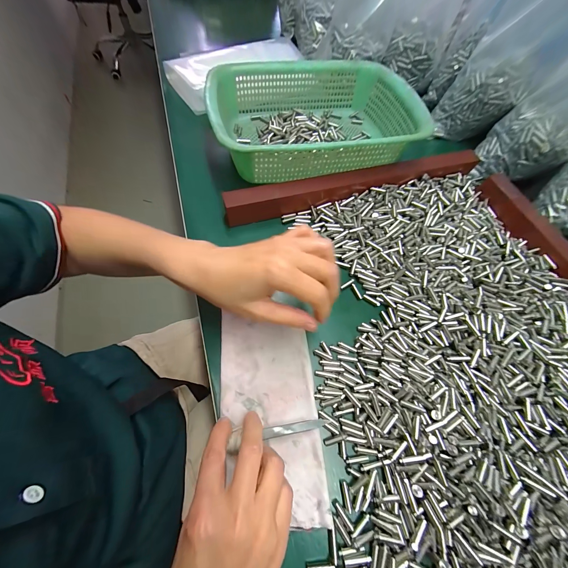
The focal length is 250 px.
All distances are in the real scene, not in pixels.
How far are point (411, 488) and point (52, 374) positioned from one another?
321 millimetres

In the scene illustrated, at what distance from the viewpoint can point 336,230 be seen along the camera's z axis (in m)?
0.337

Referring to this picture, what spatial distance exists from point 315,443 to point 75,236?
12.57 inches

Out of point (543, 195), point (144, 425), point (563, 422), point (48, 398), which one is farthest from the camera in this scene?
point (543, 195)

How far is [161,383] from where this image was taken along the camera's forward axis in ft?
1.139

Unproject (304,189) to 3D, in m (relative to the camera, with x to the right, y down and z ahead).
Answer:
(0.027, -0.124, 0.324)

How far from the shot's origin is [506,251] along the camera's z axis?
0.323 meters

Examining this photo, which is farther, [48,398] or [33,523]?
[48,398]

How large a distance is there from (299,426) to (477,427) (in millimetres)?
166

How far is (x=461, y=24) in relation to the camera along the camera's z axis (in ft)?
1.432

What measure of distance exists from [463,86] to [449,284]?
354 millimetres

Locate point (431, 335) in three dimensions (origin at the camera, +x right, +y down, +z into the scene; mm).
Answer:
(164, 57, 276)

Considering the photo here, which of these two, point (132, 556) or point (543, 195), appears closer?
point (132, 556)

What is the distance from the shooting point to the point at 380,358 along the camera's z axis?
26.1 centimetres

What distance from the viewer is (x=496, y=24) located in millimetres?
379

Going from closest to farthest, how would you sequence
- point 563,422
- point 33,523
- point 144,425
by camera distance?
point 33,523 → point 563,422 → point 144,425

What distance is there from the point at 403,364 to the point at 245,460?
18.1cm

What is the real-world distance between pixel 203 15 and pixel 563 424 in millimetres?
1219

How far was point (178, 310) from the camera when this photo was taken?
1.583 ft

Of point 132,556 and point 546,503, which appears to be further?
point 132,556

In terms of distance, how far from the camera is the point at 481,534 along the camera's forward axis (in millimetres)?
193

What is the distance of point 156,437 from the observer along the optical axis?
31.3 cm

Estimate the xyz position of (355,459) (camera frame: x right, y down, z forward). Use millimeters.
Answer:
(64, 157, 222)
